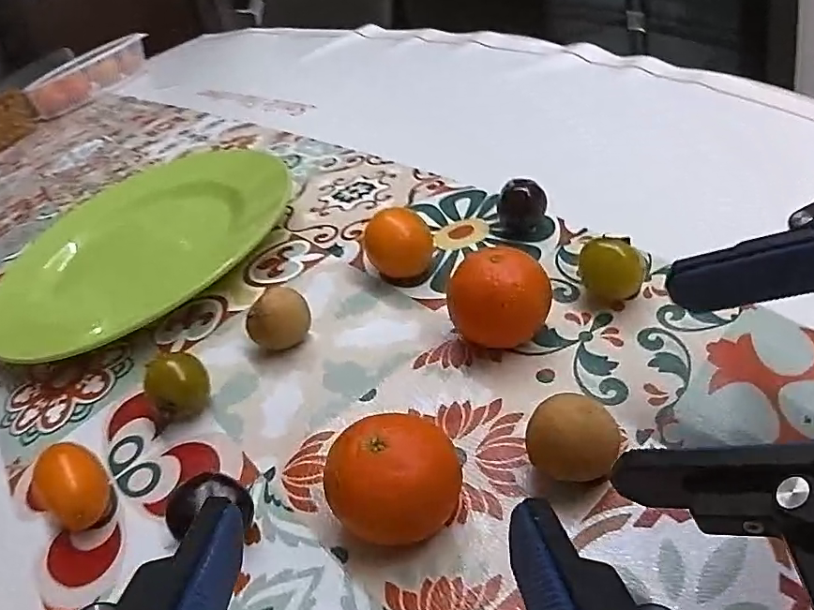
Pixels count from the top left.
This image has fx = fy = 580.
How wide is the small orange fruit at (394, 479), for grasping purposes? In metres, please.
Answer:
0.04 metres
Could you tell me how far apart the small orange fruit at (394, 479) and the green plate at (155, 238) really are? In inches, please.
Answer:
11 inches
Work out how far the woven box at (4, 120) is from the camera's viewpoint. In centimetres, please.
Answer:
84 centimetres
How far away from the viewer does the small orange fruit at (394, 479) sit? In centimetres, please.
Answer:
16 centimetres
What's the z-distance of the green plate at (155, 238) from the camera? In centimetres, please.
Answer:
35 centimetres
